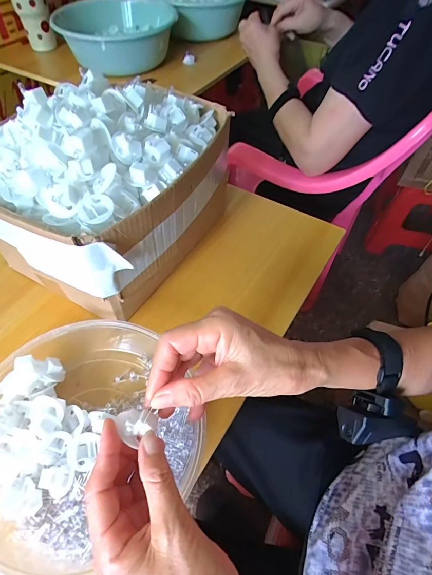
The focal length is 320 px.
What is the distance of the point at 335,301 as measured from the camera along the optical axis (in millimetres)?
1100

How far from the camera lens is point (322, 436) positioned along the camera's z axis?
422 millimetres

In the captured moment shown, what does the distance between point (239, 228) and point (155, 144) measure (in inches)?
8.50

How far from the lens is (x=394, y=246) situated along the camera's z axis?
1172 mm

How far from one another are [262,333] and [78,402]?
227mm

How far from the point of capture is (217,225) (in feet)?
1.764

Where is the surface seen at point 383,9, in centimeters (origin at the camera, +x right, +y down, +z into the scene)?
(25.2, -41.6, 53.5)

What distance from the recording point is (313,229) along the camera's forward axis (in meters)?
0.525

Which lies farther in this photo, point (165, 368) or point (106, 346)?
point (106, 346)

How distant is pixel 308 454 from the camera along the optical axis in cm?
42.5

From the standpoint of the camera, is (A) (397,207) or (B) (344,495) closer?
(B) (344,495)

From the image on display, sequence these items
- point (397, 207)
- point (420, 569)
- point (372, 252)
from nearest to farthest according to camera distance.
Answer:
point (420, 569) → point (397, 207) → point (372, 252)

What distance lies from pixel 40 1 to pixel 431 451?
119.1cm

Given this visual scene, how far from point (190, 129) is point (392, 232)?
98.8cm

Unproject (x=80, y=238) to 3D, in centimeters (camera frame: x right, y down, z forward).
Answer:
(-11.9, -4.1, 28.6)

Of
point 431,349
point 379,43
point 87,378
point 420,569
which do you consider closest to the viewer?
point 420,569

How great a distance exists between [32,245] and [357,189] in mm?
600

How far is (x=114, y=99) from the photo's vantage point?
0.375m

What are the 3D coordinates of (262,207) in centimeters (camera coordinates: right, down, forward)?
(7.6, -12.7, 54.7)

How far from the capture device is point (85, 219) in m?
0.301

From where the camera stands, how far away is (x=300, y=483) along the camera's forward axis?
418 mm

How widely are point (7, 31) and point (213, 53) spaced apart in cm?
54.7

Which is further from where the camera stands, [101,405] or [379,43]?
[379,43]
